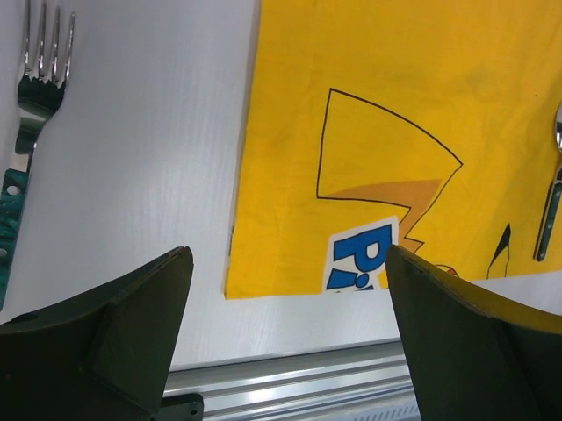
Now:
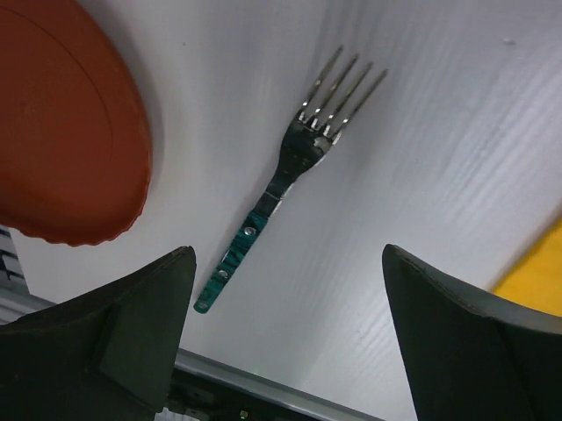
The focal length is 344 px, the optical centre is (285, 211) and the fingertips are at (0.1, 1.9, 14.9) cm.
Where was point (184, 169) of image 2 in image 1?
out of view
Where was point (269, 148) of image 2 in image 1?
[5, 108]
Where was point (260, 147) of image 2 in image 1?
out of view
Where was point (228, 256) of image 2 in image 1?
[0, 228]
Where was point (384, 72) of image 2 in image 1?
[72, 15]
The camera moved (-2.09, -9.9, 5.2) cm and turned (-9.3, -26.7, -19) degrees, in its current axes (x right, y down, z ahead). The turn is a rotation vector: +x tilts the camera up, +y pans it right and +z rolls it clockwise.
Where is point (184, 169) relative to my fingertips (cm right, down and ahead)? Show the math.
In image 1: out of view, so can't triangulate
Estimated depth ≈ 19.8 cm
Right of the camera = (x - centre x) · depth / focal length = (184 - 285) · 19.8 / 344 = -5.8 cm
Down from the camera = (y - centre y) · depth / focal length = (169 - 211) · 19.8 / 344 = -2.4 cm
From the fingertips = (right, down, depth) - fingertips = (-5.8, -2.4, 19.8) - (0.1, 1.9, 14.9) = (-5.9, -4.3, 4.9) cm
Is that point where the fingertips would close? no
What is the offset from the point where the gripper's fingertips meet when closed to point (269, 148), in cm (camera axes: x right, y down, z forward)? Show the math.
In image 1: (5, 108)
Lens distortion: small
Corrected for the turn = (5, 108) rotated by (9.3, 26.7, 19) degrees = (244, 19)
Parallax in y = 19 - 148 = -129 px
Pixels from centre = 19 - 211 = -192 px
Depth = (focal length · move down - pixels from centre · move ahead) / parallax = (344 · (-9.9) - (-192) · 5.2) / (-129) = (-3405.6 - (-998.4)) / (-129) = -2407.2 / (-129) = 18.7 cm
Right of the camera = (x - centre x) · depth / focal length = (269 - 285) · 18.7 / 344 = -0.9 cm
Down from the camera = (y - centre y) · depth / focal length = (148 - 211) · 18.7 / 344 = -3.4 cm
From the fingertips = (right, down, depth) - fingertips = (-0.9, -3.4, 18.7) - (0.1, 1.9, 14.9) = (-1.0, -5.3, 3.8) cm
Is that point where the fingertips would close? no
